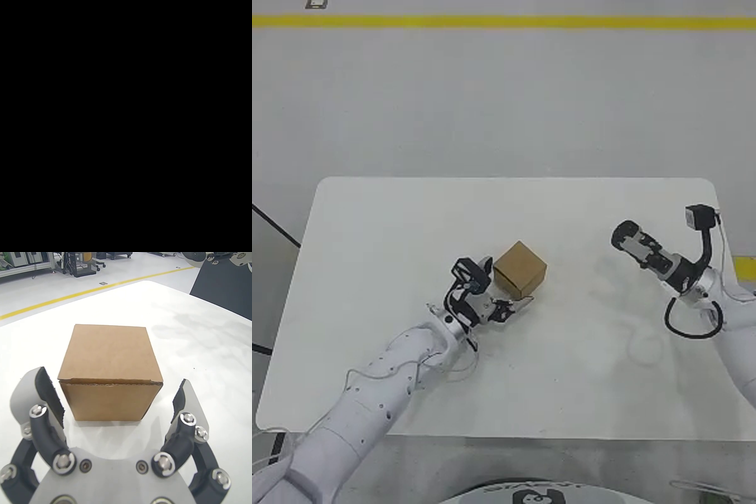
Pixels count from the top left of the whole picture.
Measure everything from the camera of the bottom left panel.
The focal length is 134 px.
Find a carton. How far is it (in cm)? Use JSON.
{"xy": [109, 375], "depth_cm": 10.0}
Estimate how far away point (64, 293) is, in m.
1.92
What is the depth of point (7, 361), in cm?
21.4
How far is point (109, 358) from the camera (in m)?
0.11
